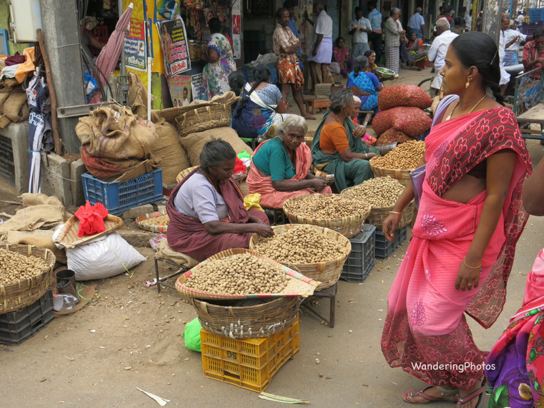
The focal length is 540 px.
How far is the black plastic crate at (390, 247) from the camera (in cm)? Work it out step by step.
Endpoints: (381, 230), (381, 259)
Real size ≈ 26.2 cm
Size in pixels = 259 - 230 = 29 px
Distance = focal length × real size / size in pixels = 540 × 26.2 / 29 = 487.9 cm
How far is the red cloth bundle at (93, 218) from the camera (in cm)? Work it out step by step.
Endpoints: (88, 200), (88, 235)
Real size ≈ 29.4 cm
Size in pixels = 235 - 200 = 35 px
Distance = focal length × real size / size in pixels = 540 × 29.4 / 35 = 453.6 cm
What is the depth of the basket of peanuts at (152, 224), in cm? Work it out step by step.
Endpoints: (135, 220), (169, 220)
Real size ≈ 33.2 cm
Size in pixels = 169 - 135 = 34 px
Distance = focal length × real size / size in pixels = 540 × 33.2 / 34 = 527.3 cm
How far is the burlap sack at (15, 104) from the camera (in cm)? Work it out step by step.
Endpoints: (16, 91), (16, 122)
Real size ≈ 33.6 cm
Size in pixels = 122 - 91 = 31 px
Distance = focal length × real size / size in pixels = 540 × 33.6 / 31 = 585.3 cm
